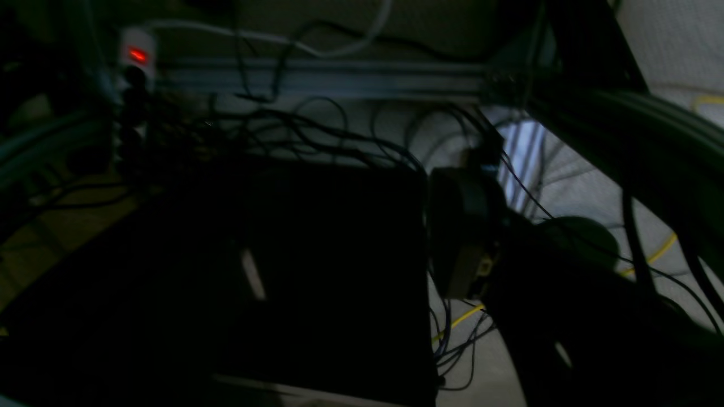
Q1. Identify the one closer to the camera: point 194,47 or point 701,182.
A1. Point 701,182.

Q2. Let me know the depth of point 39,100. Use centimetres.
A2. 60.1 centimeters.

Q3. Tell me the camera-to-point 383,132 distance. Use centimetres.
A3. 61.2 centimeters.

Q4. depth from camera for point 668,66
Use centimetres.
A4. 52.3 centimeters.

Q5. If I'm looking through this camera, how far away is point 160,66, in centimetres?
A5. 56.7 centimeters.

